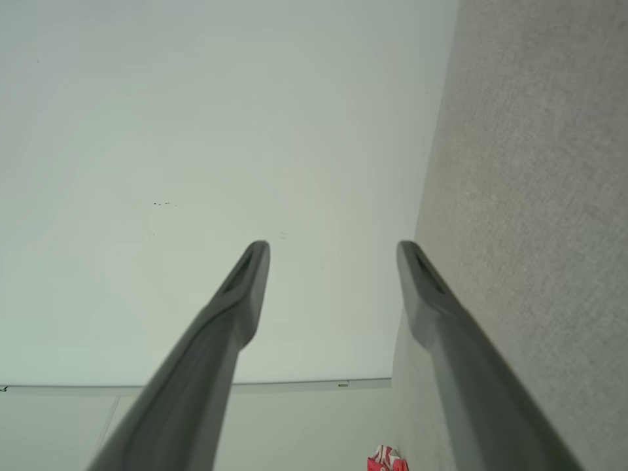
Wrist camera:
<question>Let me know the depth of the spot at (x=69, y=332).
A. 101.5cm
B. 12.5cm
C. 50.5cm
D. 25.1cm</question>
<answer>A</answer>
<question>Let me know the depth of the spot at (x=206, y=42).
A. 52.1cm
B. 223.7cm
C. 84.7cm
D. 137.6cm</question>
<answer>A</answer>
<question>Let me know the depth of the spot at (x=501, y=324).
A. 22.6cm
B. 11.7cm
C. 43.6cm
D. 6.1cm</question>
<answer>A</answer>
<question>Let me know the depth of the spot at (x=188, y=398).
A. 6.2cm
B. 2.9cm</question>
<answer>A</answer>
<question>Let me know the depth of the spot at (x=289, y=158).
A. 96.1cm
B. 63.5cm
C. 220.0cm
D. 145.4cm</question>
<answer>B</answer>
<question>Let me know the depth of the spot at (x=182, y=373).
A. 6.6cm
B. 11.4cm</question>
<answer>A</answer>
